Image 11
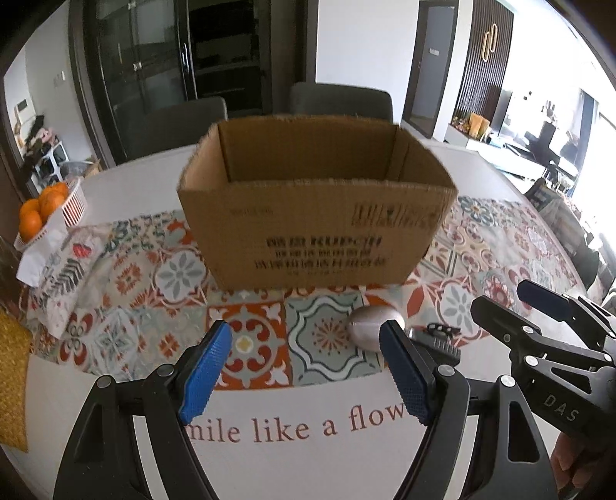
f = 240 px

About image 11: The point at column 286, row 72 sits 1169 mm from the camera.
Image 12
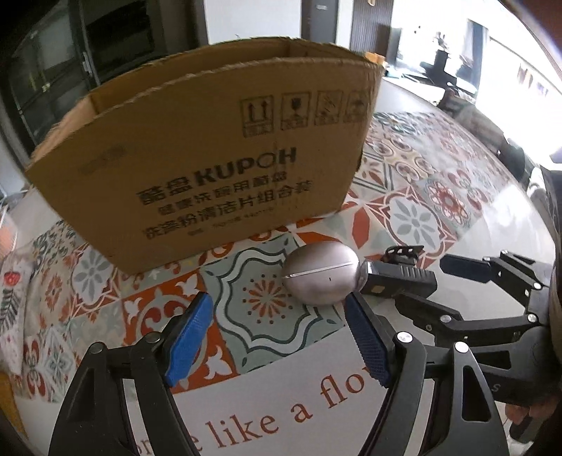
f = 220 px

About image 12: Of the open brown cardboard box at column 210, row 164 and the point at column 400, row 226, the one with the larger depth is the point at column 400, row 226.
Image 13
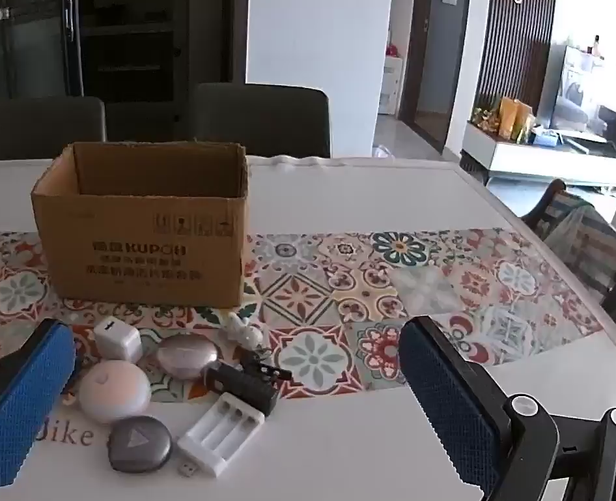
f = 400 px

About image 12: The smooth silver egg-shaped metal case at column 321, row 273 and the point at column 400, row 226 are 122 mm apart.
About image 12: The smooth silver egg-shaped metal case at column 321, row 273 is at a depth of 156 mm.
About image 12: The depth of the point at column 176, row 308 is 167 mm.
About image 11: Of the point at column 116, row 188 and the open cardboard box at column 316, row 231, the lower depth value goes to the open cardboard box at column 316, row 231.
